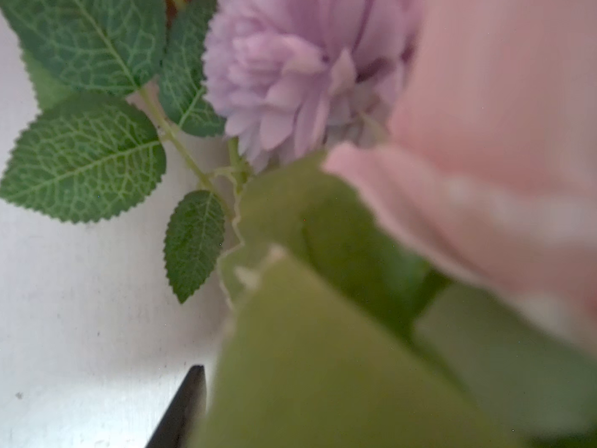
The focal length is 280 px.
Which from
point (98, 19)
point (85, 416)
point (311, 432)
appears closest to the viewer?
point (311, 432)

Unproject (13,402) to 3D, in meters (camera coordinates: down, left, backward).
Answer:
(0.059, 0.100, -0.083)

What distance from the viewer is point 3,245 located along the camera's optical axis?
0.268ft

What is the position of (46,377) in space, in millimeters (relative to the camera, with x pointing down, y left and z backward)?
(52, 91, -88)

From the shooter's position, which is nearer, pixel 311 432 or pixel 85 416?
pixel 311 432

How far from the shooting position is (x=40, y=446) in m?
0.087

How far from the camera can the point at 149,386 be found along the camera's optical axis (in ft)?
0.342

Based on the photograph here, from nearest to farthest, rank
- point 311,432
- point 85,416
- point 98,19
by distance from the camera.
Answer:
point 311,432, point 98,19, point 85,416

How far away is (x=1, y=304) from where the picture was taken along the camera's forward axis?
8.2cm

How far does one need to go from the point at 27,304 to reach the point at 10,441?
0.045 metres

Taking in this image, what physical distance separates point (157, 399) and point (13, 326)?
0.191ft

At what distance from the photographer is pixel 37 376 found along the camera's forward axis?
0.087 metres

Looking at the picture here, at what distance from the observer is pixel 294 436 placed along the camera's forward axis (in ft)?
0.160

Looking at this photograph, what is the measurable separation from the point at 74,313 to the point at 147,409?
0.046 metres

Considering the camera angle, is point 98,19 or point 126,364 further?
point 126,364

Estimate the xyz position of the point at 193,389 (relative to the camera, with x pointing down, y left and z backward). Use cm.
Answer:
(4.5, 3.1, -7.8)

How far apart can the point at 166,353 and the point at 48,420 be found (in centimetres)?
4.5

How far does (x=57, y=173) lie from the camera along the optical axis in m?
0.077

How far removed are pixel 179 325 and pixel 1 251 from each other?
0.068 m

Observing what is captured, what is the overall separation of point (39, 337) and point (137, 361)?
0.035 metres

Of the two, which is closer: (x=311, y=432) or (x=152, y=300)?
(x=311, y=432)

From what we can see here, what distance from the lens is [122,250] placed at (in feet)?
0.330

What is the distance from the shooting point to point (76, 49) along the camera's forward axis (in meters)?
0.069
